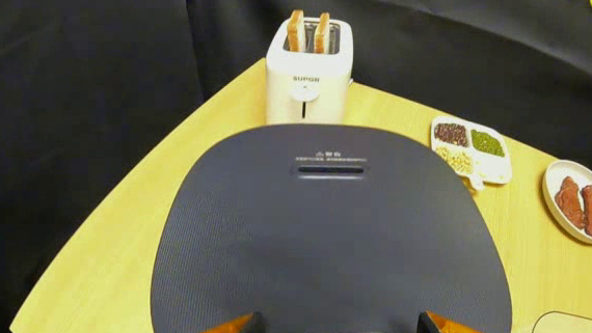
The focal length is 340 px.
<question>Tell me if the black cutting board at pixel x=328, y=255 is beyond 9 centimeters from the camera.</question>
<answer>Yes</answer>
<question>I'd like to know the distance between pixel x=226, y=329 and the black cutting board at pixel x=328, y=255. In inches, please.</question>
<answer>Roughly 2.9 inches</answer>
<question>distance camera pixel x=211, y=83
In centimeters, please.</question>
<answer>Roughly 89.1 centimeters</answer>
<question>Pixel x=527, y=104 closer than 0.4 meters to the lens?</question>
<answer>No</answer>
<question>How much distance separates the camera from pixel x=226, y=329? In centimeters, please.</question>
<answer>Roughly 13.1 centimeters</answer>
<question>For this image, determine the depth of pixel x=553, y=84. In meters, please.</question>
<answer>Roughly 0.526 meters</answer>
